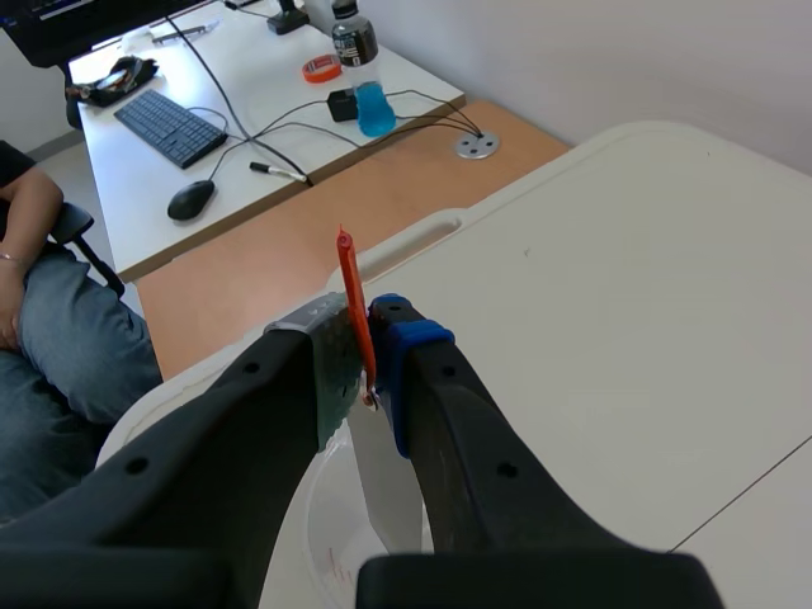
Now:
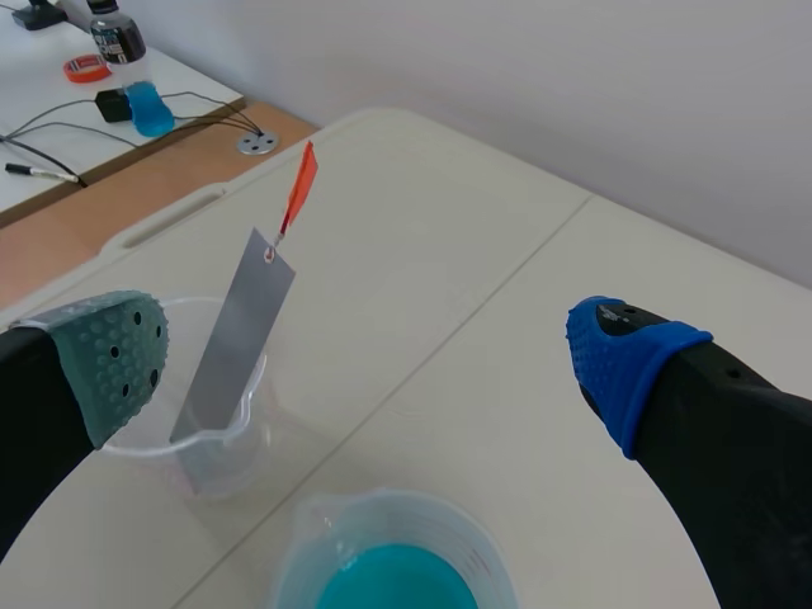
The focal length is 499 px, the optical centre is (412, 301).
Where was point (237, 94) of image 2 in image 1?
[458, 91]
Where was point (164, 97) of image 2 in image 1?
[388, 95]
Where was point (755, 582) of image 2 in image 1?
on the gripper
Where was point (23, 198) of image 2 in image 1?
[261, 195]
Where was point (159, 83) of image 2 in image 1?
[385, 82]
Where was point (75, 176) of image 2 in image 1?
[304, 176]
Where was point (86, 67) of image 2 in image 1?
[321, 68]
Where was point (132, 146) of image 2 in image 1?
[355, 146]
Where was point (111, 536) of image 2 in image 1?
out of view
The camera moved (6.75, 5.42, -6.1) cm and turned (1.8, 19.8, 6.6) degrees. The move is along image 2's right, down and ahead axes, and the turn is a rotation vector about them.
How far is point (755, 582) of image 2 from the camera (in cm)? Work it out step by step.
Match in image 1: it moves with the camera, so can't triangulate
Depth ≈ 6.6 cm
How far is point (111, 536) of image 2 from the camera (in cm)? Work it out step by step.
Match in image 1: out of view, so can't triangulate
Depth ≈ 27.4 cm
